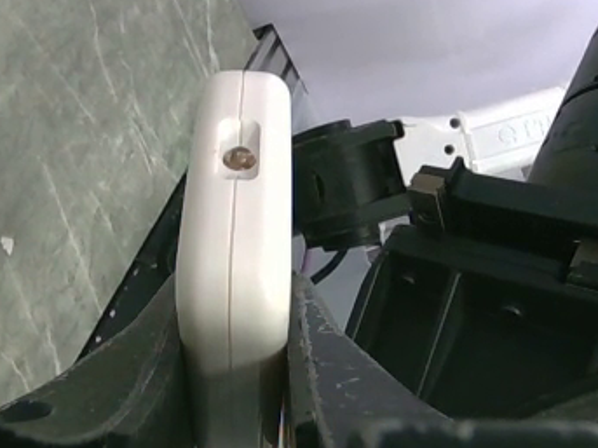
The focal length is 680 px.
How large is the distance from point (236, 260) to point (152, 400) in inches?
0.94

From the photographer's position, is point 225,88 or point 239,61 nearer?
point 225,88

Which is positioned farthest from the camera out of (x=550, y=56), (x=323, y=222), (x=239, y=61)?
(x=550, y=56)

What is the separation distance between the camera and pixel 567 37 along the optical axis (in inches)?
27.88

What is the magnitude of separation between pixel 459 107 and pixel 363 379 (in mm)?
722

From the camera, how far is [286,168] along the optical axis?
0.353 feet

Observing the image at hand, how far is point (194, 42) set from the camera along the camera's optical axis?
1.915 feet

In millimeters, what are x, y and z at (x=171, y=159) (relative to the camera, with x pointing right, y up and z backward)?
(-95, 48, -507)

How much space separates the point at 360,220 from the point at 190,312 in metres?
0.368

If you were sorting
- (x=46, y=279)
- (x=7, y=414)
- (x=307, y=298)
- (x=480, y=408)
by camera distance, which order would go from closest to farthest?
1. (x=7, y=414)
2. (x=307, y=298)
3. (x=480, y=408)
4. (x=46, y=279)

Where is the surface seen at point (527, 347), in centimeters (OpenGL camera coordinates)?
(5.8, -3.1, -17.6)

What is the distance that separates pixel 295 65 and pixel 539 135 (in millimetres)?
368

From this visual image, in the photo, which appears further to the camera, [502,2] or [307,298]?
[502,2]

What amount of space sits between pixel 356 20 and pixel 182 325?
674 mm

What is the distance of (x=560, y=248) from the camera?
0.181m

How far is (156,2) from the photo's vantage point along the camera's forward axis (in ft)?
1.774

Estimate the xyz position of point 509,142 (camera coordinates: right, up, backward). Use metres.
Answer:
(0.145, 0.057, -0.473)

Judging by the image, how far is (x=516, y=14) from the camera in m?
0.699

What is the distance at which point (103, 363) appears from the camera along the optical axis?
0.302 feet

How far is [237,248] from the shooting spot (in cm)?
9.7

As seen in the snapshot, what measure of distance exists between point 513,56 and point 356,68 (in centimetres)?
16.8

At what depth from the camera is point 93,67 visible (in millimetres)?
446

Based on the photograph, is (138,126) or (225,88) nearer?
(225,88)
